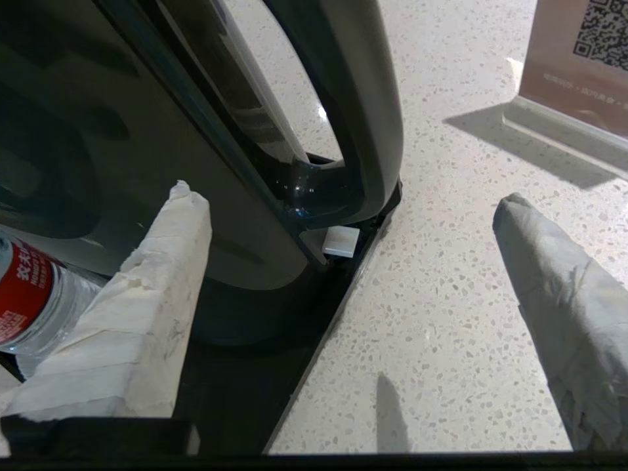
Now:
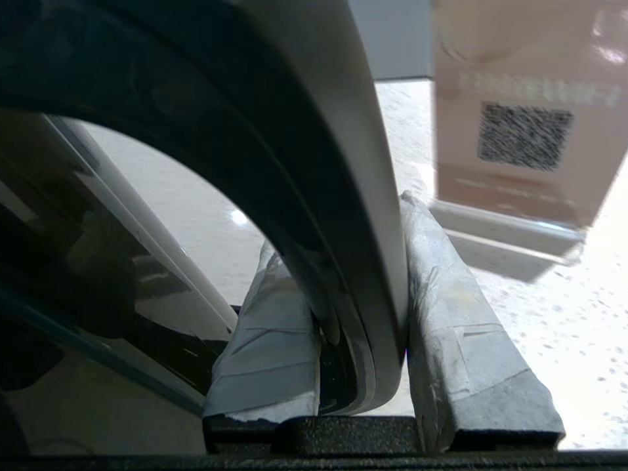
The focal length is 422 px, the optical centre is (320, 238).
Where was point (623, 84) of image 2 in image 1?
out of view
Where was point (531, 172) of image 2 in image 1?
[623, 74]
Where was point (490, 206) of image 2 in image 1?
[571, 109]
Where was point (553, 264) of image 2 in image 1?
[616, 177]
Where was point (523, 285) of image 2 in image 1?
[577, 190]
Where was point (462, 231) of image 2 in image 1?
[535, 130]
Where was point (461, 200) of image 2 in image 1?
[543, 99]
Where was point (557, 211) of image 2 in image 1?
out of view
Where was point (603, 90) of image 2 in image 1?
out of view
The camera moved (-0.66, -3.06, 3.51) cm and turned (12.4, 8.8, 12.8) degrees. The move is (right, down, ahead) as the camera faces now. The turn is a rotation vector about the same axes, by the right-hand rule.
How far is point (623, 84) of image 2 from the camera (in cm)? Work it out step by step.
Same point in image 1: out of view, so can't triangulate
Estimated depth ≈ 18.1 cm
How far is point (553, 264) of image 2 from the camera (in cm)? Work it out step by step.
Same point in image 1: (616, 177)
Lens distortion: small
With the camera's turn undone = (616, 177) rotated by (-12.4, -8.8, -12.8) degrees = (515, 219)
Parallax in y = 219 − 264 = -45 px
Pixels from centre = 219 − 238 = -19 px
Depth = (focal length × move down − pixels from centre × move ahead) ÷ parallax = (422 × (-3.06) − (-19) × 3.51) ÷ (-45) = (-1291.32 − (-66.69)) ÷ (-45) = -1224.63 ÷ (-45) = 27.2 cm
